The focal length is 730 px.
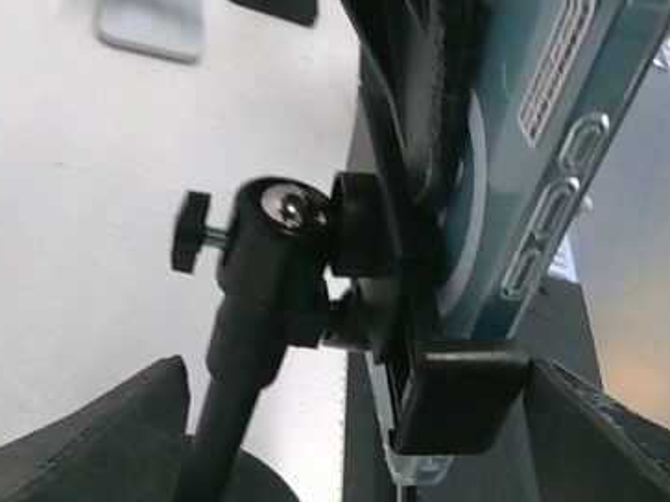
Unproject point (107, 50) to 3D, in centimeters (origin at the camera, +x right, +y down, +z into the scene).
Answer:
(-14.1, -12.4, 46.1)

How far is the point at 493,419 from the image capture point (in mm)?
150

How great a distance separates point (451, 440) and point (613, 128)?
0.073 m

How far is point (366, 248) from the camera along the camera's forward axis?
0.585 feet

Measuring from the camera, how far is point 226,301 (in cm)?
19.5

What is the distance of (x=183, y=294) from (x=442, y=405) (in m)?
0.248

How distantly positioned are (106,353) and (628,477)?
0.287 metres

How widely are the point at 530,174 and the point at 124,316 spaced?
26.9 cm

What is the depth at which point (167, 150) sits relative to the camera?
0.429 m

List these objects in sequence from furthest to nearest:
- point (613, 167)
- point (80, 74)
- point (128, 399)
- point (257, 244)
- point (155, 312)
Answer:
point (613, 167)
point (80, 74)
point (155, 312)
point (257, 244)
point (128, 399)

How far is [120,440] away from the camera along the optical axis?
0.360ft

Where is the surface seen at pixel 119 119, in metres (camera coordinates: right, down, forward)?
(-0.125, -0.076, 0.430)

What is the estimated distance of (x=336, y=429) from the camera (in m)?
0.358

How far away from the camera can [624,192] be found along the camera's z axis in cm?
58.6

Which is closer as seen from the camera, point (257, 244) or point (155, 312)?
point (257, 244)

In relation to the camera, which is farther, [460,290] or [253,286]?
[253,286]

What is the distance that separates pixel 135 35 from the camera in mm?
469

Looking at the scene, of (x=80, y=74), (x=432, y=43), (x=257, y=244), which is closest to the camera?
(x=432, y=43)

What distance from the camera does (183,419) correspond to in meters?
0.147

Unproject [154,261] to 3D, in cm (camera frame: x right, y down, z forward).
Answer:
(-9.3, 0.6, 37.9)

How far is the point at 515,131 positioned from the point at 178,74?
0.378 m

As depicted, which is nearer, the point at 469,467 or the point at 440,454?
the point at 440,454

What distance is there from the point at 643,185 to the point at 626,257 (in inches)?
3.98
